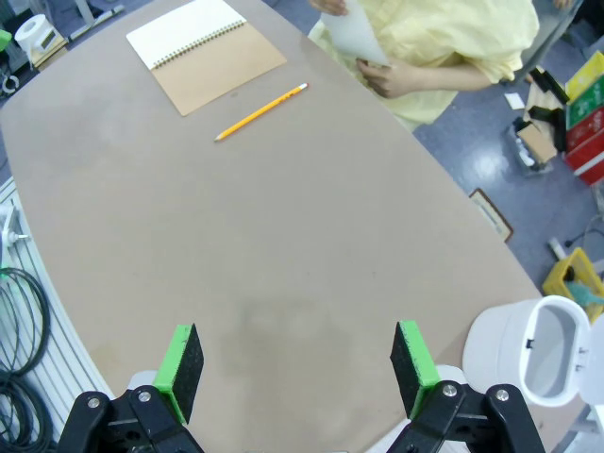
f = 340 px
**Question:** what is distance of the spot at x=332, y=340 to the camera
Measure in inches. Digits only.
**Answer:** 16.8

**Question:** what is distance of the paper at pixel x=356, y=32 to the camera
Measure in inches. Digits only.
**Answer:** 21.0

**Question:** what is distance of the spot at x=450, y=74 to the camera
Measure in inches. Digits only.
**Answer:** 23.3

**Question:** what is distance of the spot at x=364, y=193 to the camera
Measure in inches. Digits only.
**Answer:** 19.2

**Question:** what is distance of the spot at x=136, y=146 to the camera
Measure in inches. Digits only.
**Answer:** 19.0

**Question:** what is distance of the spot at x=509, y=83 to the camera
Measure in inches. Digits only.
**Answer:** 71.4

